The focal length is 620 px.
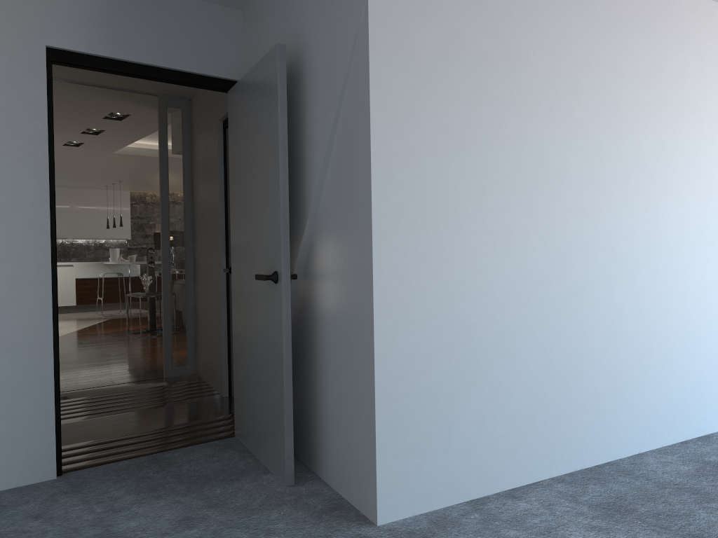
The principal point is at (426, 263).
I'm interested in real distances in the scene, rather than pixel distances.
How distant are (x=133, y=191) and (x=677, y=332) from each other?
12.6 m

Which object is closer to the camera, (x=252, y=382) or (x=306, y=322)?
(x=306, y=322)

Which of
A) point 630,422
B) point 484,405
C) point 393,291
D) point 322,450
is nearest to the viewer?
point 393,291

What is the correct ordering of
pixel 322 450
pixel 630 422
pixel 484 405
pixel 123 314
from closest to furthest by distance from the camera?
pixel 484 405 < pixel 322 450 < pixel 630 422 < pixel 123 314

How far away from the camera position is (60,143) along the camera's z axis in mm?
7661

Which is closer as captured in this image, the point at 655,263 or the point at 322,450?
the point at 322,450

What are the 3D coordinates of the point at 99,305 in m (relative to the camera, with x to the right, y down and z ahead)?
(-6.63, 0.85, 12.48)

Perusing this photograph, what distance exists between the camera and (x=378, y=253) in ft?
7.91

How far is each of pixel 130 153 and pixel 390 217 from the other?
738 centimetres

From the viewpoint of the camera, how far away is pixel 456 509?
2556 millimetres

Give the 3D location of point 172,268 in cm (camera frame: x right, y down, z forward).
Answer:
(-227, 5, 551)

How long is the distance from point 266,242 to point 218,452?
123 centimetres

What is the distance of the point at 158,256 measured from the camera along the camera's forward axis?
13.9 meters

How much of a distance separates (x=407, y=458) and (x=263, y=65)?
6.42 ft

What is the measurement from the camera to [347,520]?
8.11ft

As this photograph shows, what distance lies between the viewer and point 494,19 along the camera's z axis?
2.71 m

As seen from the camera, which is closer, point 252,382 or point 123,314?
point 252,382

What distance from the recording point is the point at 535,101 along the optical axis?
9.32 ft

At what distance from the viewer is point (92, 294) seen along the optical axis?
1237cm

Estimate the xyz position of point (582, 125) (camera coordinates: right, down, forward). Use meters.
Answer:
(0.76, -0.67, 3.00)

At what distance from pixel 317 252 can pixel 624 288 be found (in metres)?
1.56

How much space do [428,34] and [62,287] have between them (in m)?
11.9

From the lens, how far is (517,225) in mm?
2787
